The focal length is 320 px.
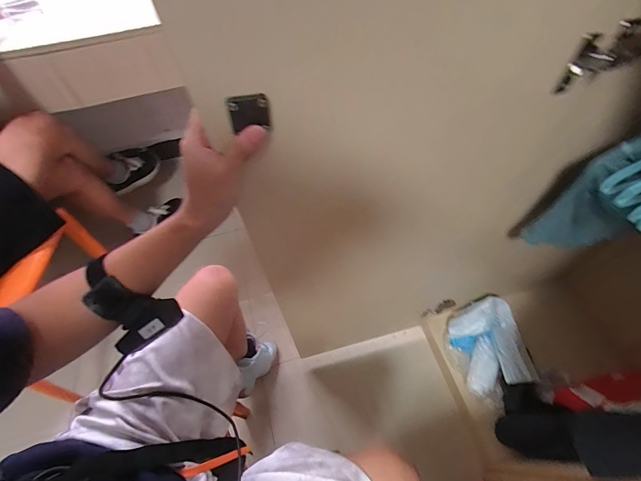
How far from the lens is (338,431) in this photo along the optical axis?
0.982 meters

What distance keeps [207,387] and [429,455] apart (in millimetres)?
707

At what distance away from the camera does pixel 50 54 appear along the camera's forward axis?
0.783m

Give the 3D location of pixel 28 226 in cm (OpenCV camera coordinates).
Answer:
(-75.5, -3.6, 81.7)

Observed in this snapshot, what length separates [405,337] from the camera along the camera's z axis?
41.15 inches

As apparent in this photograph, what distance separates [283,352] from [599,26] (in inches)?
41.96

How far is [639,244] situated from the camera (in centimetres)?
81.1

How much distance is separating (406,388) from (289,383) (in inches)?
14.69

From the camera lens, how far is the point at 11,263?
795 millimetres

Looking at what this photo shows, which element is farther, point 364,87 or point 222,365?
point 222,365

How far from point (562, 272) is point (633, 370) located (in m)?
0.285

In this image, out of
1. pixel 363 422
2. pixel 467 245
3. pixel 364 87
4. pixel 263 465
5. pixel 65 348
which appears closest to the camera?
pixel 65 348

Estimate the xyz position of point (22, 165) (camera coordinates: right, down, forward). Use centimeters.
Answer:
(-74.0, -18.6, 78.5)

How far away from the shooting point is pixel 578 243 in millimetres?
628

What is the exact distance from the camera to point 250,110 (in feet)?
0.919

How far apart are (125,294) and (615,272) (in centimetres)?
113.2

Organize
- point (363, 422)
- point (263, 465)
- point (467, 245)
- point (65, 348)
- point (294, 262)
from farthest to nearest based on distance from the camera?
point (363, 422) → point (467, 245) → point (294, 262) → point (263, 465) → point (65, 348)

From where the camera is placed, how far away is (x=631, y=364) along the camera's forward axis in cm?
81.9

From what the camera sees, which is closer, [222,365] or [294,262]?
[222,365]

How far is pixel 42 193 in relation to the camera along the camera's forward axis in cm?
85.3

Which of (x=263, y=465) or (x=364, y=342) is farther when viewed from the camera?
(x=364, y=342)

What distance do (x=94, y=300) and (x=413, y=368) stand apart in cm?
93.1

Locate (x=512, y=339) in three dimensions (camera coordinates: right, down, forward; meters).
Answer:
(0.556, 0.285, 0.913)
